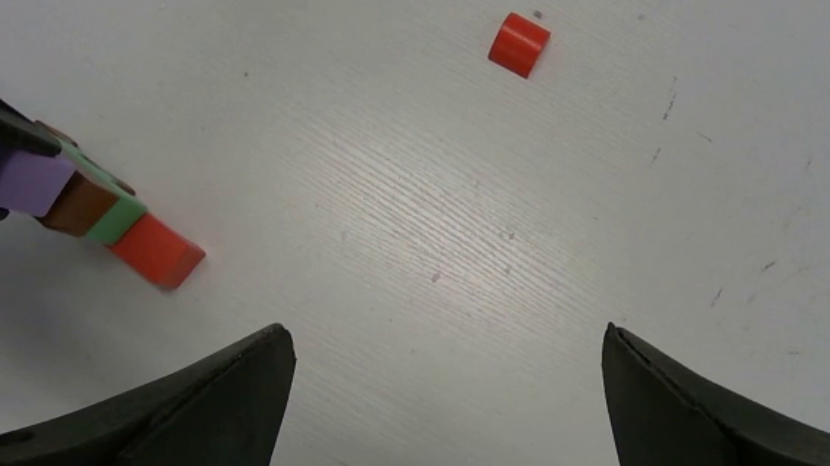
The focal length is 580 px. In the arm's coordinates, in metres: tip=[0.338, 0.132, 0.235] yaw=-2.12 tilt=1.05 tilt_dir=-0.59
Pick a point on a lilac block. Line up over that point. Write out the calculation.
Lilac block: at (34, 178)
Going straight down, the gripper lands at: (437, 357)
Gap right in the image ≈ -0.185 m
Gap up in the image ≈ 0.074 m
Image right, in the arm's axes = (cos(yaw), sin(yaw)) = (cos(-2.12), sin(-2.12)) = (-0.522, -0.853)
Image up, in the arm's axes = (-sin(yaw), cos(yaw)) = (0.853, -0.522)
Move = gap right · image right + gap up · image up = -0.185 · (-0.522, -0.853) + 0.074 · (0.853, -0.522) = (0.160, 0.119) m
Goal = tip + move = (0.338, 0.132) + (0.160, 0.119) = (0.498, 0.251) m
Length of the move = √(0.160² + 0.119²) = 0.199 m
Lined up before the move (within 0.02 m)? 0.199 ≥ 0.02, so no
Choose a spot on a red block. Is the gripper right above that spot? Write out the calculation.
Red block: at (149, 247)
Going straight down, the gripper lands at: (437, 357)
Gap right in the image ≈ -0.171 m
Gap up in the image ≈ 0.061 m
Image right, in the arm's axes = (cos(yaw), sin(yaw)) = (cos(-2.12), sin(-2.12)) = (-0.522, -0.853)
Image up, in the arm's axes = (-sin(yaw), cos(yaw)) = (0.853, -0.522)
Move = gap right · image right + gap up · image up = -0.171 · (-0.522, -0.853) + 0.061 · (0.853, -0.522) = (0.141, 0.114) m
Goal = tip + move = (0.338, 0.132) + (0.141, 0.114) = (0.479, 0.246) m
Length of the move = √(0.141² + 0.114²) = 0.181 m
Lined up (within 0.02 m)? 0.181 ≥ 0.02, so no
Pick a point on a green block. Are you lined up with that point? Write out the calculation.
Green block: at (128, 208)
Going straight down, the gripper lands at: (437, 357)
Gap right in the image ≈ -0.175 m
Gap up in the image ≈ 0.079 m
Image right, in the arm's axes = (cos(yaw), sin(yaw)) = (cos(-2.12), sin(-2.12)) = (-0.522, -0.853)
Image up, in the arm's axes = (-sin(yaw), cos(yaw)) = (0.853, -0.522)
Move = gap right · image right + gap up · image up = -0.175 · (-0.522, -0.853) + 0.079 · (0.853, -0.522) = (0.159, 0.108) m
Goal = tip + move = (0.338, 0.132) + (0.159, 0.108) = (0.497, 0.240) m
Length of the move = √(0.159² + 0.108²) = 0.192 m
Lined up (within 0.02 m)? 0.192 ≥ 0.02, so no
